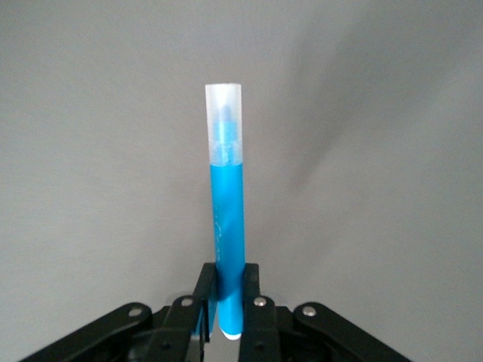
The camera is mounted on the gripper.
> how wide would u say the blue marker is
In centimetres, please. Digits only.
1.5
